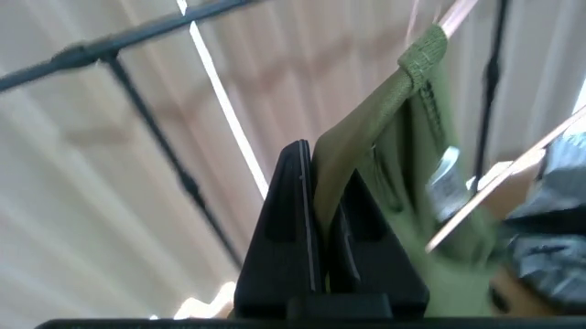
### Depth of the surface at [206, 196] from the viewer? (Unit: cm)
About 90 centimeters

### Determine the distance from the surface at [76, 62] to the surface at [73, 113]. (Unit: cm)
About 34 centimeters

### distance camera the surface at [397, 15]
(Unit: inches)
About 29 inches

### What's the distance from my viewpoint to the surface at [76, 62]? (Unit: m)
About 0.39 meters

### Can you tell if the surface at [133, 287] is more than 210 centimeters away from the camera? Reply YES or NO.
NO

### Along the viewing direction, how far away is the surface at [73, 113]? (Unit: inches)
About 26 inches

